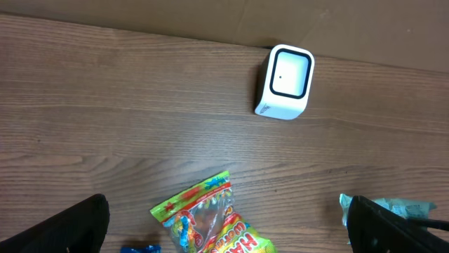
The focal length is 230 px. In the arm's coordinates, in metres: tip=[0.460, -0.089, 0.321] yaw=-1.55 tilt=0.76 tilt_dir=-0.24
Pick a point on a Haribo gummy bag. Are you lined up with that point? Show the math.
Haribo gummy bag: at (203, 224)
Going straight down, the gripper lands at: (182, 194)
Gap right in the picture ≈ 0.036 m
Gap up in the picture ≈ -0.046 m
Picture right, in the arm's axes = (cos(yaw), sin(yaw)) = (cos(-1.55), sin(-1.55)) = (0.021, -1.000)
Picture up, in the arm's axes = (-sin(yaw), cos(yaw)) = (1.000, 0.021)
Move = gap right · picture right + gap up · picture up = 0.036 · (0.021, -1.000) + (-0.046) · (1.000, 0.021) = (-0.045, -0.037) m
New position = tip + move = (0.460, -0.089) + (-0.045, -0.037) = (0.415, -0.126) m
Distance to move = √((-0.045)² + (-0.037)²) = 0.058 m
Lined up (within 0.02 m)? 0.058 ≥ 0.02, so no
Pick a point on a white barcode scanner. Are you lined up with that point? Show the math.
White barcode scanner: at (283, 83)
Going straight down, the gripper lands at: (182, 194)
Gap right in the picture ≈ 0.170 m
Gap up in the picture ≈ 0.197 m
Picture right, in the arm's axes = (cos(yaw), sin(yaw)) = (cos(-1.55), sin(-1.55)) = (0.021, -1.000)
Picture up, in the arm's axes = (-sin(yaw), cos(yaw)) = (1.000, 0.021)
Move = gap right · picture right + gap up · picture up = 0.170 · (0.021, -1.000) + 0.197 · (1.000, 0.021) = (0.201, -0.166) m
New position = tip + move = (0.460, -0.089) + (0.201, -0.166) = (0.661, -0.255) m
Distance to move = √(0.201² + (-0.166)²) = 0.261 m
Lined up (within 0.02 m)? 0.261 ≥ 0.02, so no
